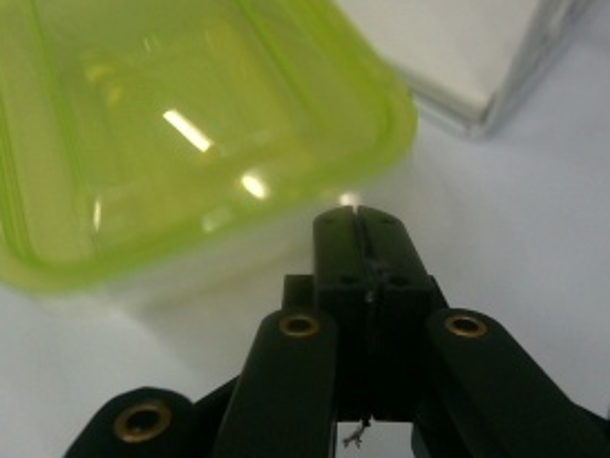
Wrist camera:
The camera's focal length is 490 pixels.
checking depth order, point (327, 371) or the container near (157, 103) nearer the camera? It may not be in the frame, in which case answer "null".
Point (327, 371)
